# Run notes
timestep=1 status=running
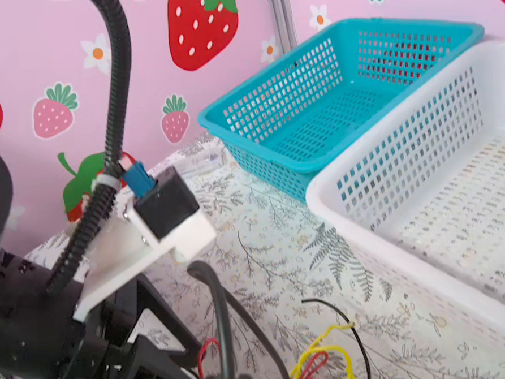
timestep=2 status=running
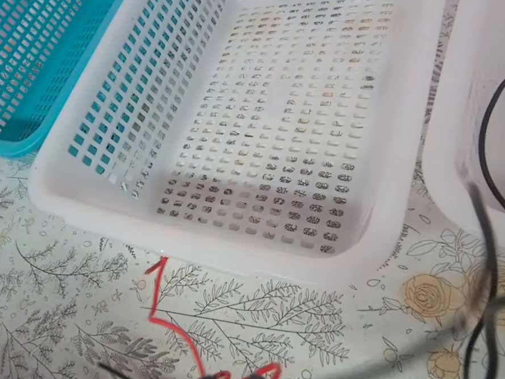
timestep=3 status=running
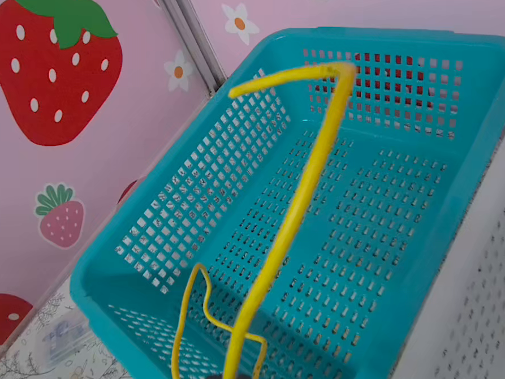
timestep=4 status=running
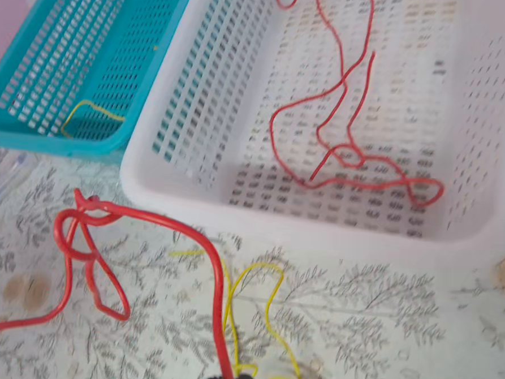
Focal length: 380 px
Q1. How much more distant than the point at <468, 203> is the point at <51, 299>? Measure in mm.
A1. roughly 162 mm

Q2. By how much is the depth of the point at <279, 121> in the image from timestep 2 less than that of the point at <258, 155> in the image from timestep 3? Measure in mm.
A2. 105 mm

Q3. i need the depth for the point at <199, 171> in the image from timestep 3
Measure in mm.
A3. roughly 404 mm

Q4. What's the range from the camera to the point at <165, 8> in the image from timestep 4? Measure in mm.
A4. roughly 550 mm

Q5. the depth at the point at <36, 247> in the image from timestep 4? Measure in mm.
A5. roughly 447 mm

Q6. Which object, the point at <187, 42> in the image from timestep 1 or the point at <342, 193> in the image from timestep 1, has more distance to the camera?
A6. the point at <187, 42> in the image from timestep 1

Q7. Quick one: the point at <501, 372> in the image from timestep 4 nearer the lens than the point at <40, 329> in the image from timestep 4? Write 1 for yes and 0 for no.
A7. 1

